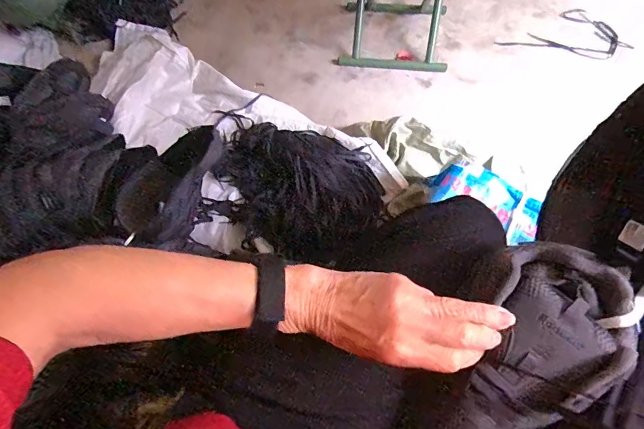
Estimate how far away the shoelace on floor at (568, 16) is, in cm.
114.2
